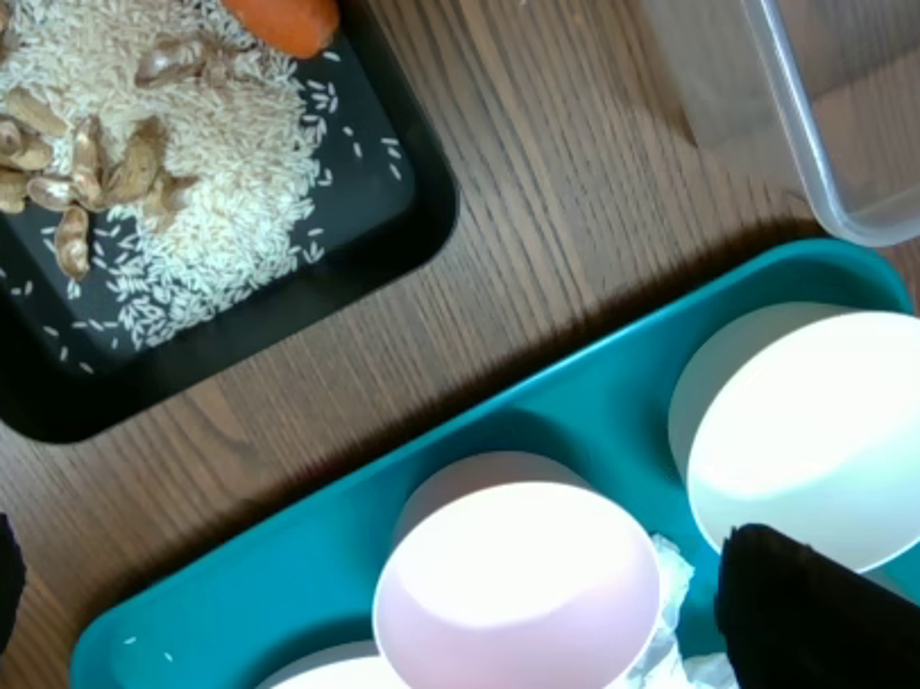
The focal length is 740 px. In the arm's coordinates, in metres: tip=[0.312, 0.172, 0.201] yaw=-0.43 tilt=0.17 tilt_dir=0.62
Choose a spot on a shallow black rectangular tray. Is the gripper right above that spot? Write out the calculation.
Shallow black rectangular tray: at (393, 202)
Going straight down, the gripper lands at: (326, 217)
Offset right in the image ≈ 0.026 m
Offset up in the image ≈ 0.005 m
Image right, in the arm's axes = (cos(yaw), sin(yaw)) = (cos(-0.43), sin(-0.43)) = (0.909, -0.417)
Image up, in the arm's axes = (-sin(yaw), cos(yaw)) = (0.417, 0.909)
Move = offset right * image right + offset up * image up = 0.026 * (0.909, -0.417) + 0.005 * (0.417, 0.909) = (0.026, -0.006) m
New position = tip + move = (0.312, 0.172) + (0.026, -0.006) = (0.338, 0.166) m
Distance to move = sqrt(0.026^2 + (-0.006)^2) = 0.027 m
Lined up (within 0.02 m)? 0.027 >= 0.02, so no
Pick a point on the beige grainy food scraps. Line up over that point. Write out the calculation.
Beige grainy food scraps: at (78, 134)
Going straight down, the gripper lands at: (326, 217)
Offset right in the image ≈ -0.091 m
Offset up in the image ≈ 0.033 m
Image right, in the arm's axes = (cos(yaw), sin(yaw)) = (cos(-0.43), sin(-0.43)) = (0.909, -0.417)
Image up, in the arm's axes = (-sin(yaw), cos(yaw)) = (0.417, 0.909)
Move = offset right * image right + offset up * image up = -0.091 * (0.909, -0.417) + 0.033 * (0.417, 0.909) = (-0.069, 0.068) m
New position = tip + move = (0.312, 0.172) + (-0.069, 0.068) = (0.243, 0.240) m
Distance to move = sqrt((-0.069)^2 + 0.068^2) = 0.097 m
Lined up already (within 0.02 m)? 0.097 >= 0.02, so no
